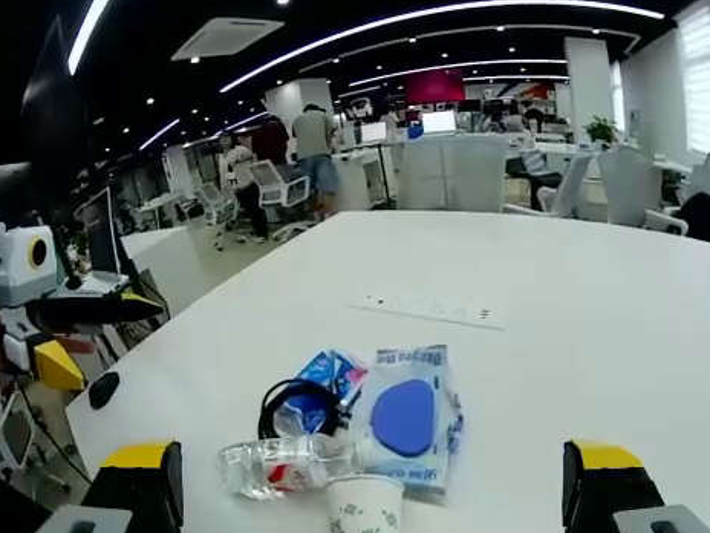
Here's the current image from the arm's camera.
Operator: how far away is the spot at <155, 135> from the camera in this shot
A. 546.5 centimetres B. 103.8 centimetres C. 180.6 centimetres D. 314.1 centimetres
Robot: A
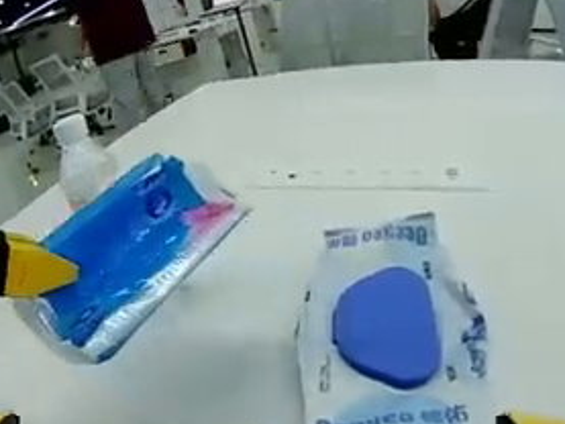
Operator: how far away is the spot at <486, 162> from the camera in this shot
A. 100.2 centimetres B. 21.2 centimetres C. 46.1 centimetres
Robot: C
